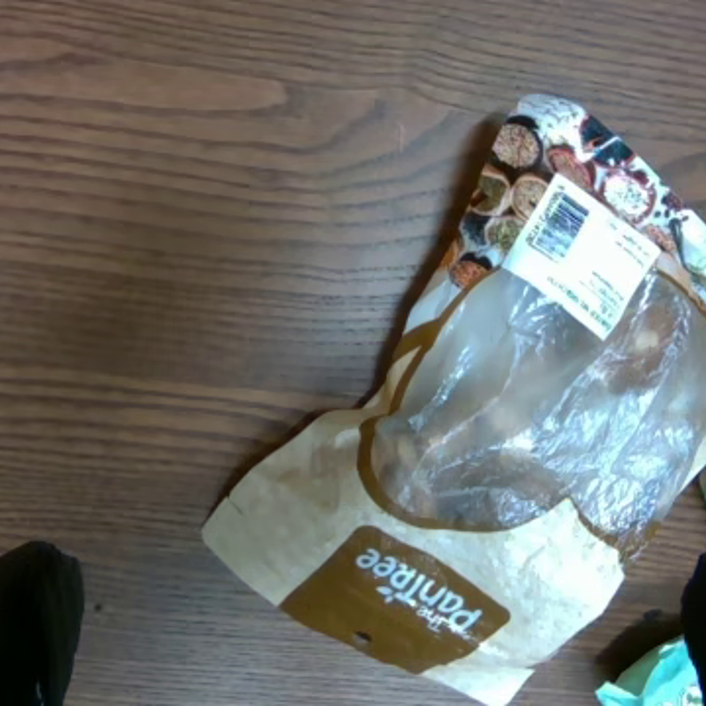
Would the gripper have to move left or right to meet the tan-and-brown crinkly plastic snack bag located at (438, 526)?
Right.
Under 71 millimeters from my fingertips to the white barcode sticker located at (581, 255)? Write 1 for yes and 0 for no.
0
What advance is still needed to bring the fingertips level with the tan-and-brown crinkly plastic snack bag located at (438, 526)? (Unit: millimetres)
About 104 millimeters.
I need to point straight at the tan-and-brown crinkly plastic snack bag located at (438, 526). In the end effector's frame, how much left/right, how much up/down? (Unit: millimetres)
22 millimeters right, 80 millimeters down.
